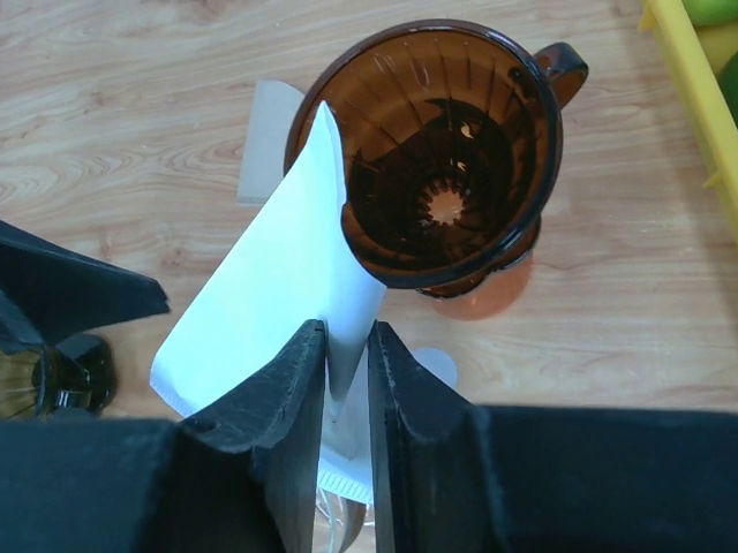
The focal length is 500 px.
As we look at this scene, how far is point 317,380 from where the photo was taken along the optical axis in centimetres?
11.8

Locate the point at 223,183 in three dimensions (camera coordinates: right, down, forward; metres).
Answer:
(-0.138, -0.087, 0.460)

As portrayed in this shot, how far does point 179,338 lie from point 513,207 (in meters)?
0.126

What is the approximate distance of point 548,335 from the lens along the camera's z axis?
355mm

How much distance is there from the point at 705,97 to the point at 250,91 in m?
0.362

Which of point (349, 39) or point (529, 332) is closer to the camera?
point (529, 332)

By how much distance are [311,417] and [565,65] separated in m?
0.157

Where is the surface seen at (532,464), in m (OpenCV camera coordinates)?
(0.010, 0.012, 0.032)

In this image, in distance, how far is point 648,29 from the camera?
14.49 inches

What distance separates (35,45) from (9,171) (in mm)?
161

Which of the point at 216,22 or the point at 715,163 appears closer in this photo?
the point at 715,163

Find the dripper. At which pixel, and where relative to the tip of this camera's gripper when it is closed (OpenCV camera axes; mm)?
(398, 138), offset (27, -82, 85)

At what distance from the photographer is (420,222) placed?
25.3cm

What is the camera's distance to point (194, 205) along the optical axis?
46.7 cm

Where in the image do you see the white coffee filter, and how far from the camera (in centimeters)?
[265,288], 14.7 centimeters

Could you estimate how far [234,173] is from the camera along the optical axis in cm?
45.8

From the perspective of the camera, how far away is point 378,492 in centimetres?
10.2

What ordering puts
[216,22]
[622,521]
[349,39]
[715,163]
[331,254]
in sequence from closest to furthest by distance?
[622,521] → [331,254] → [715,163] → [349,39] → [216,22]

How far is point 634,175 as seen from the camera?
1.166 feet
